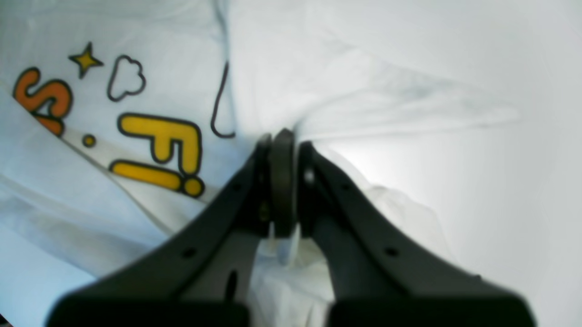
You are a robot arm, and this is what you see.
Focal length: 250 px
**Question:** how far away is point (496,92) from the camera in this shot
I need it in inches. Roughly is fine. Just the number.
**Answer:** 8

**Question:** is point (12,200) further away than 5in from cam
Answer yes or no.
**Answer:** yes

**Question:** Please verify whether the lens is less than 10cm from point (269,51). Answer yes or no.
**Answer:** no

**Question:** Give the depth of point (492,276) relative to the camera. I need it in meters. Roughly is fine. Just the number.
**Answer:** 0.20

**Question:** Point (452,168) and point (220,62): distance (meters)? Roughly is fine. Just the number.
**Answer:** 0.21

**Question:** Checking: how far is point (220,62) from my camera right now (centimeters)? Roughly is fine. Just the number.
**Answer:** 20

